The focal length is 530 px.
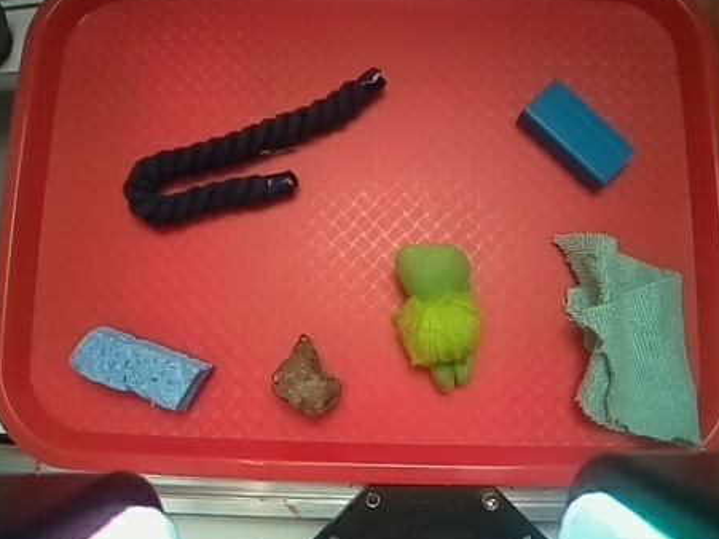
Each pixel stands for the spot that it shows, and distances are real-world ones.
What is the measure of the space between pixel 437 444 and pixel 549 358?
78mm

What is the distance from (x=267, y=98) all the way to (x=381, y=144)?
75mm

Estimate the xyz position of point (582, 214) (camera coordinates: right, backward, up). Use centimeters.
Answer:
(12.7, -30.2, 3.2)

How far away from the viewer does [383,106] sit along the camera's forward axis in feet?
1.04

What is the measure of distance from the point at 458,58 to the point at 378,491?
0.832 feet

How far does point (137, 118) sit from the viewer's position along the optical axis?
0.32 metres

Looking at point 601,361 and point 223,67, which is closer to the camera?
point 601,361

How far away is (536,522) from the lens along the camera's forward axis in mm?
270

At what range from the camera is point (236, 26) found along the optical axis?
13.03 inches

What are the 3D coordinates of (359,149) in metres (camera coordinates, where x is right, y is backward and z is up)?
(0.000, -0.313, 0.070)

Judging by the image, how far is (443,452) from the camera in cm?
27.7

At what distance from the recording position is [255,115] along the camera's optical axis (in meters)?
0.32

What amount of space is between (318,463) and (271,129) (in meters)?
0.19

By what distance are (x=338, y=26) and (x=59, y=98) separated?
17.9cm

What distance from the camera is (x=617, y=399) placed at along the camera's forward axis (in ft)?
0.88

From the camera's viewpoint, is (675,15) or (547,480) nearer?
(547,480)

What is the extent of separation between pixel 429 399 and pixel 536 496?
0.255 ft

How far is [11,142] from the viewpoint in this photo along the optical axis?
311 mm

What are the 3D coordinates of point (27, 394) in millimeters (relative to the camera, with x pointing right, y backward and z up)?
(-192, -288, -71)

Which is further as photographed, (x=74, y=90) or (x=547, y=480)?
(x=74, y=90)

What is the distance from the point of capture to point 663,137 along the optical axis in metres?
0.31
